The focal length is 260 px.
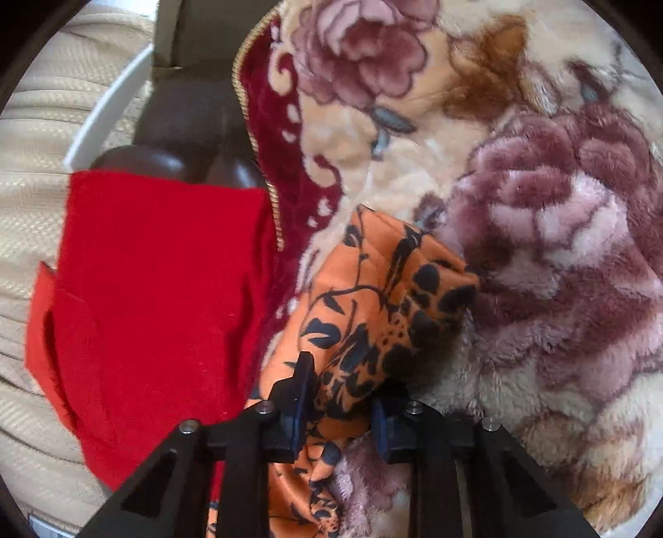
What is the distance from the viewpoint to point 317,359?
0.106 m

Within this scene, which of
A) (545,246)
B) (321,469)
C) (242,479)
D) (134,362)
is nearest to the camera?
(242,479)

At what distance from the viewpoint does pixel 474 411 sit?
8.4 cm

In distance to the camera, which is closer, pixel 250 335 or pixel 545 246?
pixel 545 246

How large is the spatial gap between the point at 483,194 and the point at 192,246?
0.348m

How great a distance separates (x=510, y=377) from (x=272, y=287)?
25.7 centimetres

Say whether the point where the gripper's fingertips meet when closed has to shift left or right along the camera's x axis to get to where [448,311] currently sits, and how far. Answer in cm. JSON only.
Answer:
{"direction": "right", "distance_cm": 3.9}

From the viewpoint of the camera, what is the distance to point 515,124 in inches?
2.92

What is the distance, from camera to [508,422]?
2.78 inches

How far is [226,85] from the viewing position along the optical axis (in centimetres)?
34.6

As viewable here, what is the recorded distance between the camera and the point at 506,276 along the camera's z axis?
0.085 meters

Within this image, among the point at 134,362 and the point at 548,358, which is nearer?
the point at 548,358

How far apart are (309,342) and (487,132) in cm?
13.1

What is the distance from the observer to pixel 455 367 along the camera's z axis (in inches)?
3.80

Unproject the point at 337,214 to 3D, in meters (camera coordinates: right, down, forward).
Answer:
(0.000, -0.062, 0.204)

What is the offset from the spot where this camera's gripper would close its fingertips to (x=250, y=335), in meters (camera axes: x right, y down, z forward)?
(-0.111, 0.021, 0.179)

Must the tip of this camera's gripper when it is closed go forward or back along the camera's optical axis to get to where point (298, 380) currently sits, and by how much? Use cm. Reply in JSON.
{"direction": "back", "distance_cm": 3.6}

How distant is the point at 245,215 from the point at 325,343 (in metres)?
0.261

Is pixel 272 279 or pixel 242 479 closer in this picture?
pixel 242 479

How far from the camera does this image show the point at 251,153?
12.71 inches

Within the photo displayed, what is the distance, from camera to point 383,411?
0.083 metres

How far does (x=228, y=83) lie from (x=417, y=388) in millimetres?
568

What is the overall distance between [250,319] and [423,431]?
27.7 cm

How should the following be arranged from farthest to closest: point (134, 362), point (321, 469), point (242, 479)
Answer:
point (134, 362)
point (321, 469)
point (242, 479)

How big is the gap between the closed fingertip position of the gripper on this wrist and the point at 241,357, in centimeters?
22.5

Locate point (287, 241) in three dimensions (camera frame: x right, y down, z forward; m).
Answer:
(-0.054, -0.053, 0.273)

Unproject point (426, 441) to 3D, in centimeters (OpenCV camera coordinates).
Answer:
(2.6, 4.5, 6.3)
